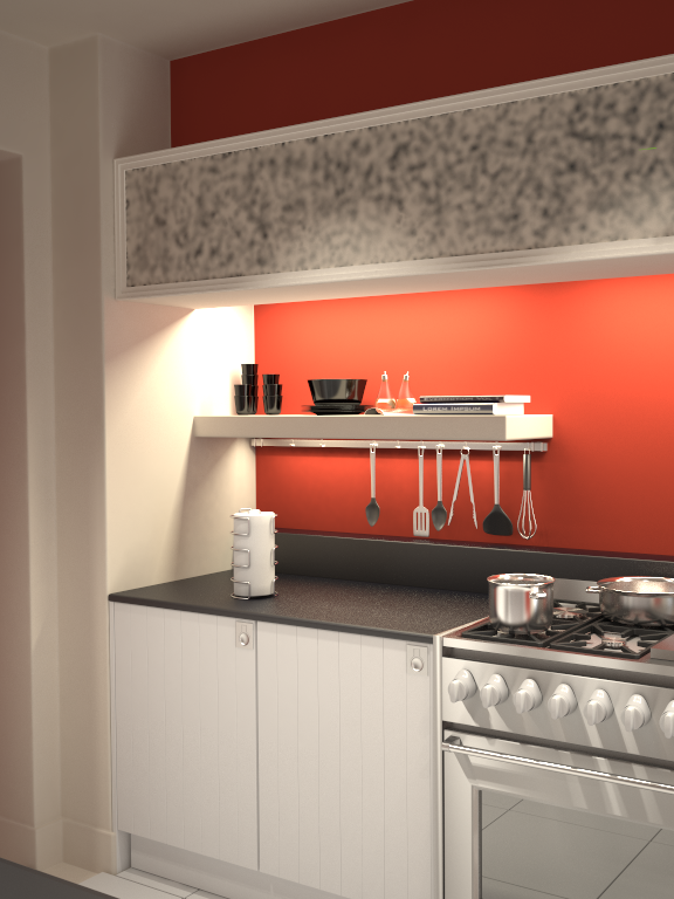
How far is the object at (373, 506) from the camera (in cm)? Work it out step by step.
Endpoints: (420, 444), (420, 537)
Physical span: about 35.8 cm
Span in the image = 537 - 444 = 93 px
Focal length: about 1040 px
Distance from the camera = focal length * physical span / span in the image = 1040 * 35.8 / 93 = 400.3 cm
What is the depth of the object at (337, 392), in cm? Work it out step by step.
Endpoints: (310, 390), (365, 390)
Physical span: about 21.0 cm
Span in the image = 365 - 310 = 55 px
Distance from the camera = focal length * physical span / span in the image = 1040 * 21.0 / 55 = 397.1 cm
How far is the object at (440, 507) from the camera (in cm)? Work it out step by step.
Endpoints: (439, 443), (439, 530)
Physical span: about 32.7 cm
Span in the image = 530 - 443 = 87 px
Distance from the camera = focal length * physical span / span in the image = 1040 * 32.7 / 87 = 390.9 cm
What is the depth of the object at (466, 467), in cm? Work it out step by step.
Endpoints: (465, 445), (477, 528)
Physical span: about 31.0 cm
Span in the image = sqrt((477 - 465)^2 + (528 - 445)^2) = 84 px
Distance from the camera = focal length * physical span / span in the image = 1040 * 31.0 / 84 = 383.8 cm
